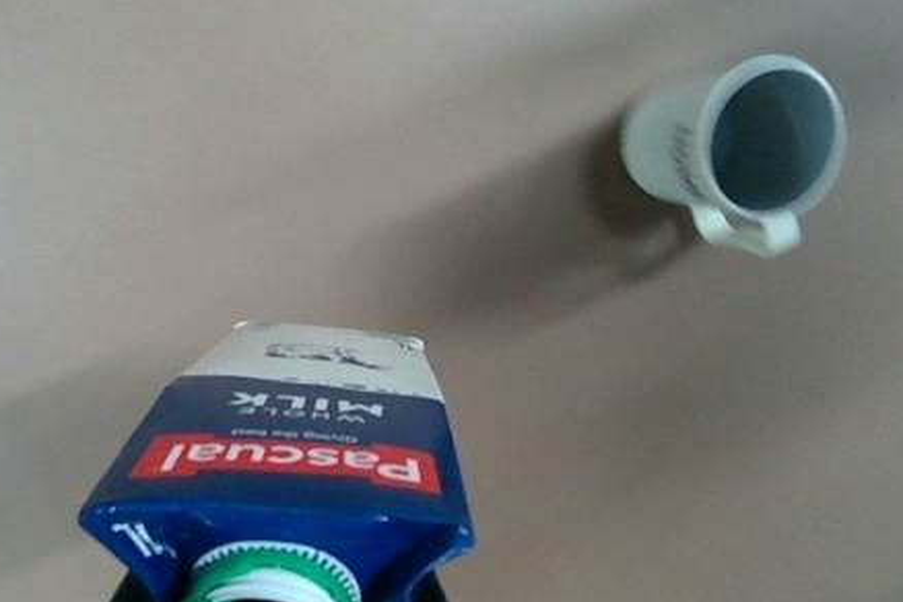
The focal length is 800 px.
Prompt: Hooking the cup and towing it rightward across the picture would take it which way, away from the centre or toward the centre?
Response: Away from the centre.

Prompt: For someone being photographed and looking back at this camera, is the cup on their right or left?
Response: Left.

